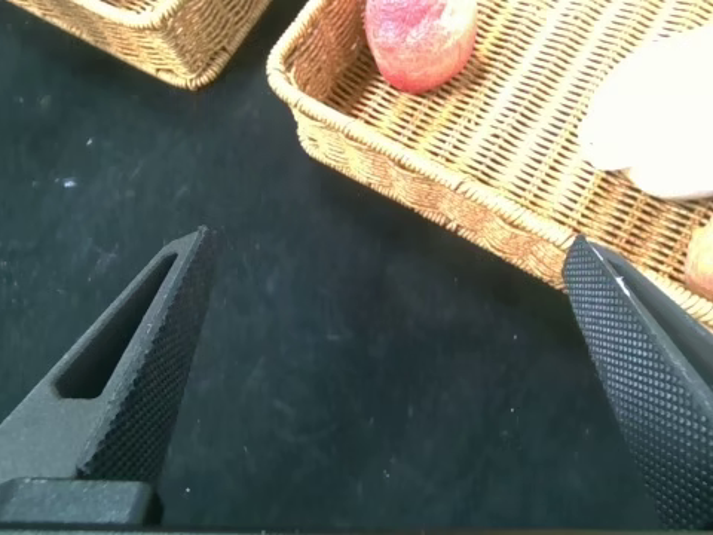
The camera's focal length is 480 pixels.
Camera distance of pixel 25,311, in centimeters? Round it. Format: JSON
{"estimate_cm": 33}

How far apart are pixel 357,401 and pixel 299,195 in real space, point to point, in centimeters? Round it. Format: JSON
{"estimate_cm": 14}

From where the camera stands, is pixel 357,401 or pixel 149,103 closer? Format: JSON
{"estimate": "pixel 357,401"}

70 cm: is pixel 189,89 farther than that from the camera? Format: JSON
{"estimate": false}

Estimate the distance from the camera to pixel 637,241. (in centimeters) Round it. Format: JSON
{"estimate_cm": 27}

What's the camera depth reading for pixel 664,211, in centimeters? Round it. Format: JSON
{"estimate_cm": 28}

Give me the range from the camera to pixel 299,195. (in centimeters) Round it. Format: JSON
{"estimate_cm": 32}

